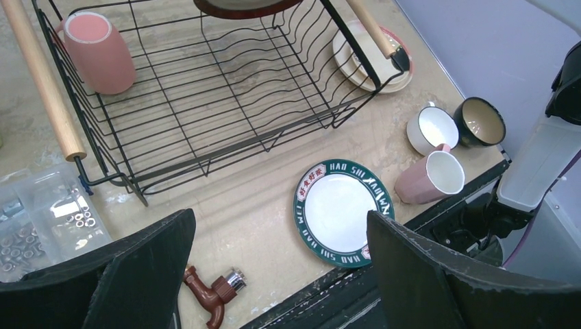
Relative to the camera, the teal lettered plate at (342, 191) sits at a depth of 568 millimeters.
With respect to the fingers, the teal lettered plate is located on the right.
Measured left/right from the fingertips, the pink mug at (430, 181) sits 240 millimeters right.
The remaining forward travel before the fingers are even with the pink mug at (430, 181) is 236 millimeters.
